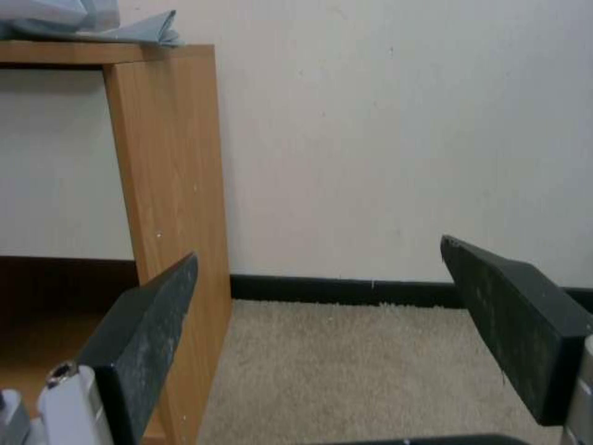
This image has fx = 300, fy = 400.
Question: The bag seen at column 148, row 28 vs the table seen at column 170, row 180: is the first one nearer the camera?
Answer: yes

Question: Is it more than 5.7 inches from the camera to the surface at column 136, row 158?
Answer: yes

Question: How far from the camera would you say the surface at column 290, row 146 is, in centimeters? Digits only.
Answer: 68.2

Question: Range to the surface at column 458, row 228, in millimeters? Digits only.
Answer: 752

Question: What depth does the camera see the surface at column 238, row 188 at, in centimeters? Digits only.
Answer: 71.4

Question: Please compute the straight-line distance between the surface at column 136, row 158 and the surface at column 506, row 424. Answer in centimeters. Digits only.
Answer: 69.6

